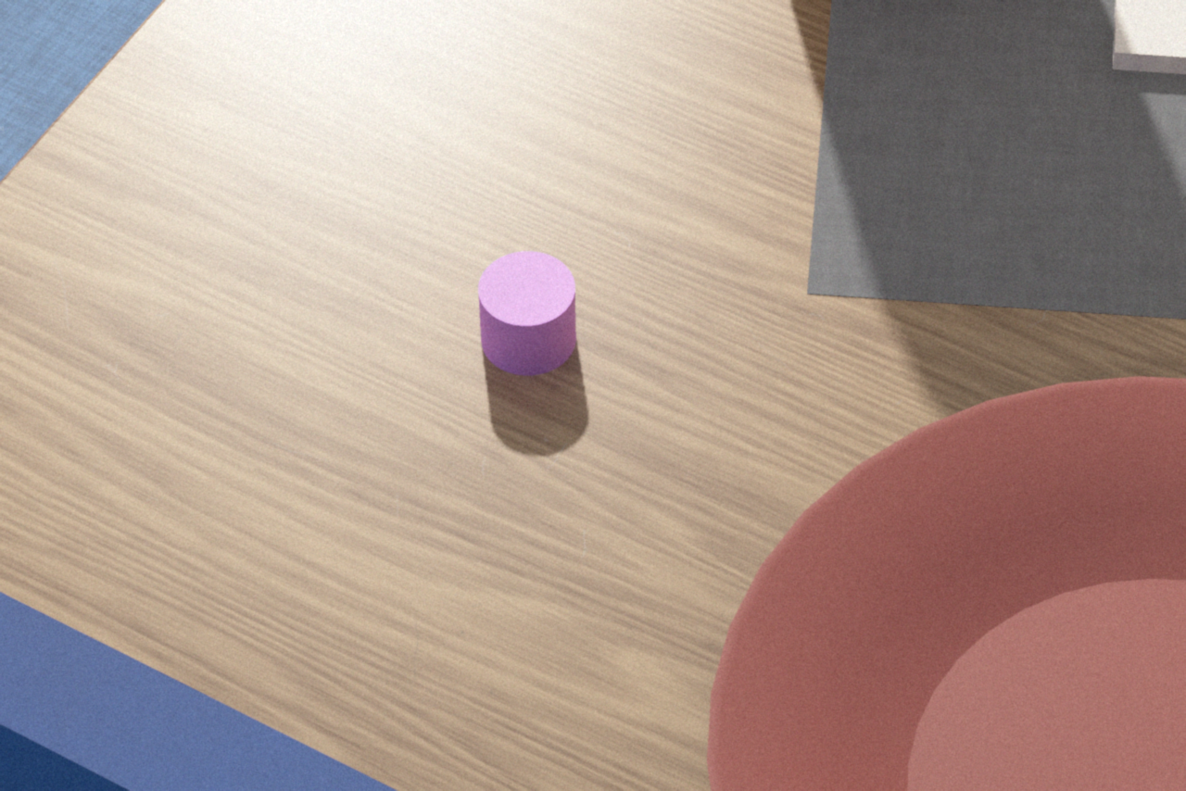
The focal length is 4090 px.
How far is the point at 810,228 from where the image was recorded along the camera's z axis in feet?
3.53

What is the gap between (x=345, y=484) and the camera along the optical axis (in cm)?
102.6

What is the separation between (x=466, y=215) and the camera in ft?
3.54

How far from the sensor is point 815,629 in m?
0.98

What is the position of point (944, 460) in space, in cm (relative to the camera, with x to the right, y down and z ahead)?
(8.6, 1.6, 100.2)

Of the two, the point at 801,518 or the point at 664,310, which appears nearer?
the point at 801,518

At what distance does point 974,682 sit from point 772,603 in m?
0.05

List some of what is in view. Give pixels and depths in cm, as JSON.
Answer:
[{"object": "cylinder", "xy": [527, 313], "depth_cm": 103.3}]

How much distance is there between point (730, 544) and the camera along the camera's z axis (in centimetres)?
101.3

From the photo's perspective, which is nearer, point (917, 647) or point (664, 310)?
point (917, 647)

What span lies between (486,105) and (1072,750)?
255 millimetres

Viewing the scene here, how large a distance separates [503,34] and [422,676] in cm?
21.3

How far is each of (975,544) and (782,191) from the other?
5.20 inches

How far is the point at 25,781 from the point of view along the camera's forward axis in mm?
627

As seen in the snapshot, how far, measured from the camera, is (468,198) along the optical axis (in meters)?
1.08

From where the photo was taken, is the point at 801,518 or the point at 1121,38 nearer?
the point at 801,518

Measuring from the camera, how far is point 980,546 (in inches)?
39.31

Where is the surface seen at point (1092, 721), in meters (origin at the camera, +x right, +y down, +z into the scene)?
(0.119, 0.078, 0.974)
